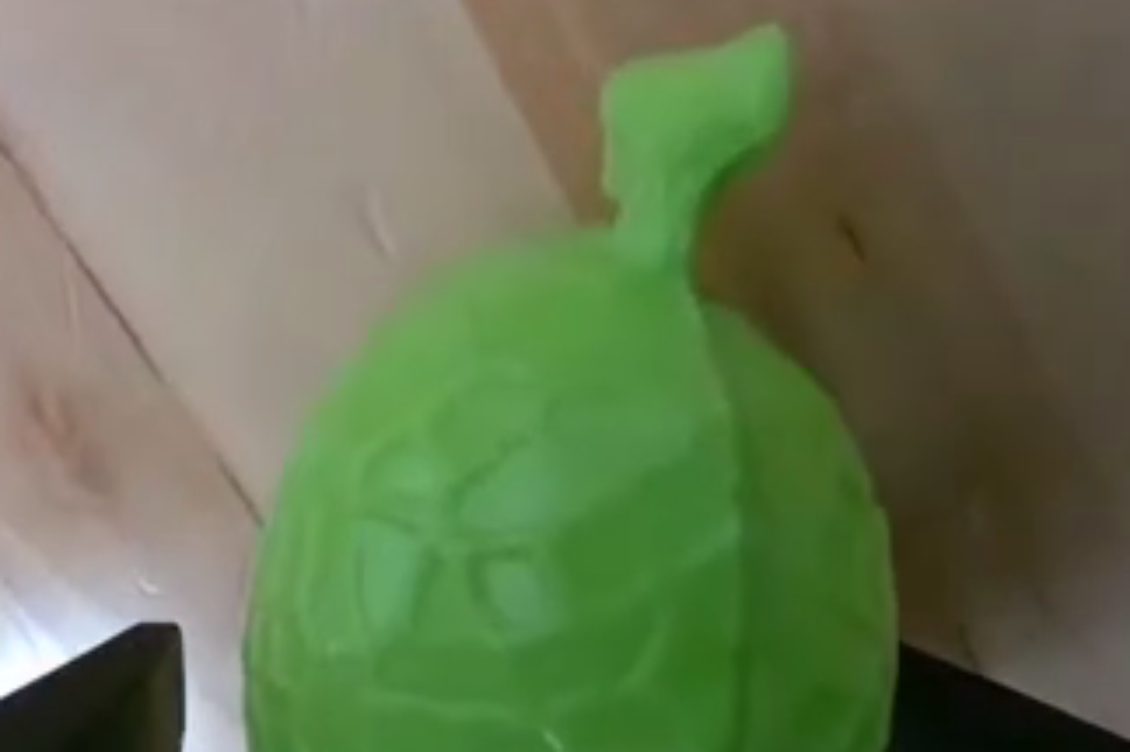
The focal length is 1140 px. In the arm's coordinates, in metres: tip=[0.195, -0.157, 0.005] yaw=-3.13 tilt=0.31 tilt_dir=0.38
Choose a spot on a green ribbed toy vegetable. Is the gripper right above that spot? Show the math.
Green ribbed toy vegetable: pixel (571, 617)
Going straight down, the gripper lands at: (509, 666)
Offset right in the picture: about 0.009 m
Offset up in the picture: about 0.027 m
Picture right, in the arm's axes = (cos(yaw), sin(yaw)) = (cos(-3.13), sin(-3.13)) = (-1.000, -0.012)
Picture up, in the arm's axes = (-sin(yaw), cos(yaw)) = (0.012, -1.000)
Move = offset right * picture right + offset up * picture up = 0.009 * (-1.000, -0.012) + 0.027 * (0.012, -1.000) = (-0.009, -0.027) m
New position = tip + move = (0.195, -0.157) + (-0.009, -0.027) = (0.186, -0.184) m
Distance to move = sqrt((-0.009)^2 + (-0.027)^2) = 0.028 m
Lined up (within 0.02 m)? 0.028 >= 0.02, so no
